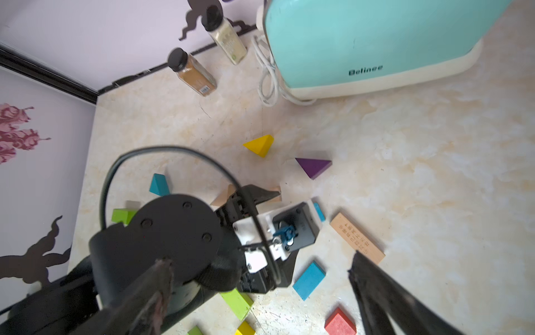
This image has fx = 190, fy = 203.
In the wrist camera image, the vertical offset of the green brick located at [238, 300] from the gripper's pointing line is 25.3 centimetres down.
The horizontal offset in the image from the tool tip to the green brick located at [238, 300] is 4.1 centimetres left.
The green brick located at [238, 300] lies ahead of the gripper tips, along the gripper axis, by 12.5 centimetres.
